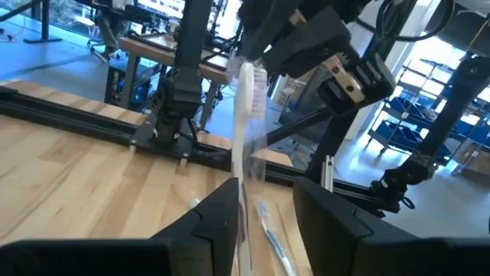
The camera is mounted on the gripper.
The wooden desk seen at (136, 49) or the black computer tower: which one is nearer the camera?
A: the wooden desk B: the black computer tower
A
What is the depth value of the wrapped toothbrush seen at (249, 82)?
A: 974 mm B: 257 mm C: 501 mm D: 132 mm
D
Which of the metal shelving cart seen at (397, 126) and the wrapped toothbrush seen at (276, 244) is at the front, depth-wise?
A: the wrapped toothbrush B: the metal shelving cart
A
